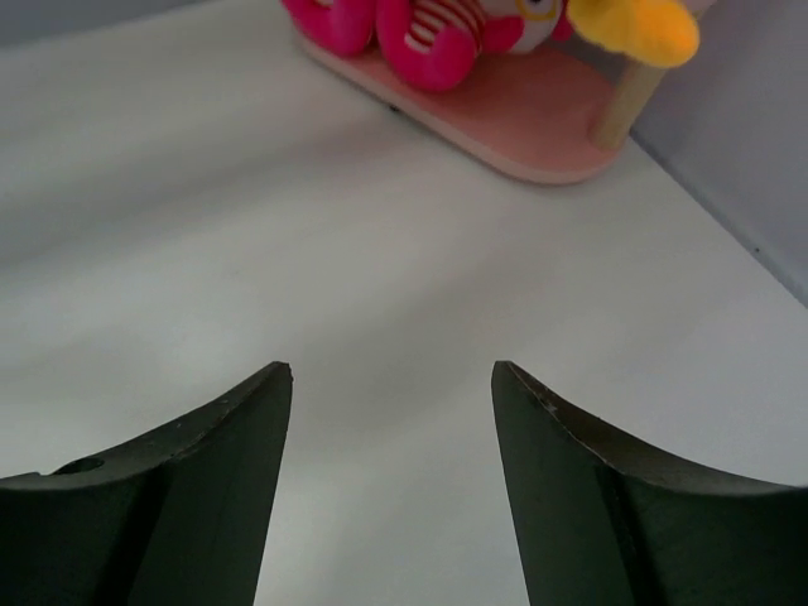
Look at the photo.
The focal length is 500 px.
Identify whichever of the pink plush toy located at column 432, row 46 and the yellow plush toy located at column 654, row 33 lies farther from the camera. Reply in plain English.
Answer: The pink plush toy is further.
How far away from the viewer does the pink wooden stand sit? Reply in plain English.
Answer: 19 inches, roughly.
